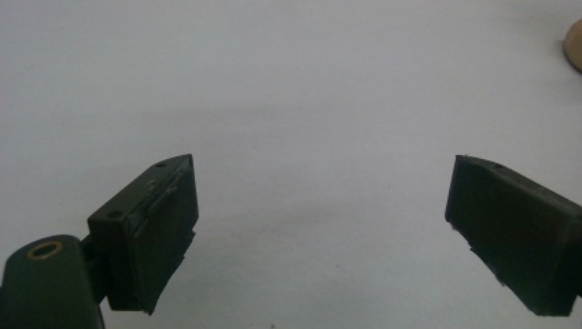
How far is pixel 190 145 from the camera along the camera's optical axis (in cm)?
14.7

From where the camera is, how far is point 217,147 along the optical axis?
0.15 m

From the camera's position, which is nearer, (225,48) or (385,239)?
(385,239)

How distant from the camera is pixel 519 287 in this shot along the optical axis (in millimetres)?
71

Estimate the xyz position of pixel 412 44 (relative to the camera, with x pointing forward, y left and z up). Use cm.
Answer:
(23.4, -9.6, 9.5)

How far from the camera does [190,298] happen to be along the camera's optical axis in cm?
11.2

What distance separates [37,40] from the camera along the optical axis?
0.16m

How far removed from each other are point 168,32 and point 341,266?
0.17 m

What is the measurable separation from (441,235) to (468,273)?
20mm

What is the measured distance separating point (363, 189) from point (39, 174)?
5.78 inches

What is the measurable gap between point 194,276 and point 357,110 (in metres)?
0.13

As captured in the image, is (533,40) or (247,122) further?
(533,40)

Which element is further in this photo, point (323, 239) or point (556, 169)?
point (556, 169)

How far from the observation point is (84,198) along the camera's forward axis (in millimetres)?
124

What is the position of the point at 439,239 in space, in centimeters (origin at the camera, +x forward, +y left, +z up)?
(14.7, -7.3, -3.7)

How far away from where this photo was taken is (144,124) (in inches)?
5.87

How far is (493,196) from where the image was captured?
0.08 meters
